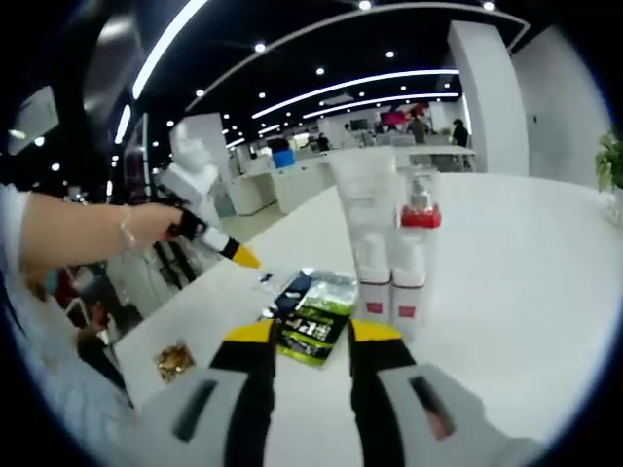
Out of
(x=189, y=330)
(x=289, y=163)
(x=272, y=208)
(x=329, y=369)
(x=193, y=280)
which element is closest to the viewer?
(x=329, y=369)

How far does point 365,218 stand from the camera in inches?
6.94

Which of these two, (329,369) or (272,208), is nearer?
(329,369)

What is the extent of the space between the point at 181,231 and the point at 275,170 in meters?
2.865

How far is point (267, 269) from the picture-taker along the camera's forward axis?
39.2 centimetres

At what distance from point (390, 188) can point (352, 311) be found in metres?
0.162

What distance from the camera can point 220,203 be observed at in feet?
12.867

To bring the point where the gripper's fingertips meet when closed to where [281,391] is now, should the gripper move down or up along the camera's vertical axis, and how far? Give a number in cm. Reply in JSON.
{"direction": "down", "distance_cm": 10.6}

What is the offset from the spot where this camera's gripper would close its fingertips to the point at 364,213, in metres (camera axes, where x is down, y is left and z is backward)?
(-0.072, -0.034, -0.048)

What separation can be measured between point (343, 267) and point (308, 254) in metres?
0.092

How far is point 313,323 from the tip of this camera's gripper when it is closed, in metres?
0.126

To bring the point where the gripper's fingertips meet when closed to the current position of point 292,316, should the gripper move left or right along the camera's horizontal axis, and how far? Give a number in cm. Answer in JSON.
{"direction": "left", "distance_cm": 3.9}

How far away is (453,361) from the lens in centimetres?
13.7

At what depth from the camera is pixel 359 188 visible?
0.171m

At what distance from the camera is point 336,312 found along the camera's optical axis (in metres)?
0.248

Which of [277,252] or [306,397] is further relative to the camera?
[277,252]

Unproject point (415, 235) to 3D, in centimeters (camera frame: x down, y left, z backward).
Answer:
(0.3, -8.3, -15.2)

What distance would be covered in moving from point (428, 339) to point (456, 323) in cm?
4.1

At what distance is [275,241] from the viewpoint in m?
0.503

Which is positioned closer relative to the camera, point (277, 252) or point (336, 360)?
point (336, 360)

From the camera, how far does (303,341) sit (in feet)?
0.703

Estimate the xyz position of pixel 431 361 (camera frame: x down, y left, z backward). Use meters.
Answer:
(0.129, -0.119, -0.148)

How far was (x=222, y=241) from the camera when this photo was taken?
0.242m

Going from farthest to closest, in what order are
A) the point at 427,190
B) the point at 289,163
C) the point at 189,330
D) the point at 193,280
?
the point at 289,163 > the point at 193,280 > the point at 189,330 > the point at 427,190

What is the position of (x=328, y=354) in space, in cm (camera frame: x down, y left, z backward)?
(13.2, -1.7, -19.2)

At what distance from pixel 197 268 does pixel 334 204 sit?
5.619ft

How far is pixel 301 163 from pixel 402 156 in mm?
1409
